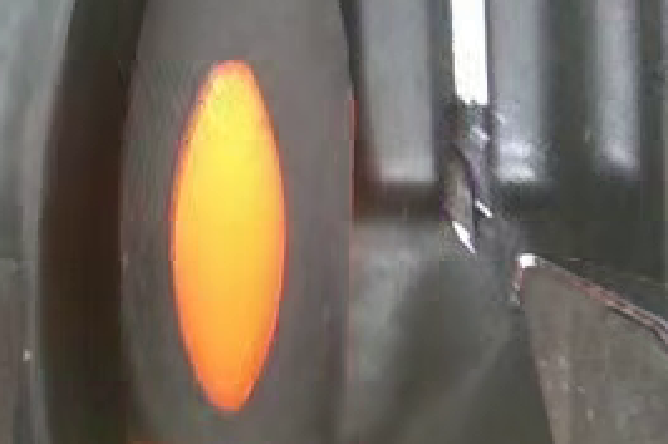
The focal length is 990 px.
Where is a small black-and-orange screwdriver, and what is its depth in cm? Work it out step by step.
Pixel: (232, 232)
Edges: (138, 46), (346, 51)
Span in pixels = √((346 − 138)² + (51 − 46)²) = 208 px
Physical span ≈ 2.2 cm
Distance = focal length × physical span ÷ span in pixels = 990 × 2.2 ÷ 208 = 10.5 cm
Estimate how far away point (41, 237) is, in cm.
10.4
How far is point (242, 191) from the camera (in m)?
0.099
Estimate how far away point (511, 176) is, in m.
0.109
